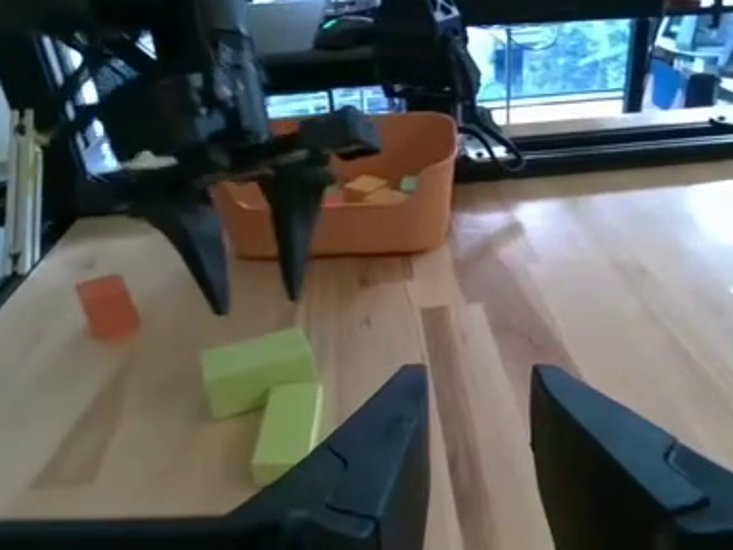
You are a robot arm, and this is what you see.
the spot at (x=215, y=334) depth: 0.436 m
the spot at (x=102, y=301) depth: 0.439 m
the spot at (x=92, y=485) depth: 0.327 m
the spot at (x=644, y=497) depth: 0.060 m
the spot at (x=66, y=439) depth: 0.360 m
the spot at (x=265, y=370) depth: 0.349 m
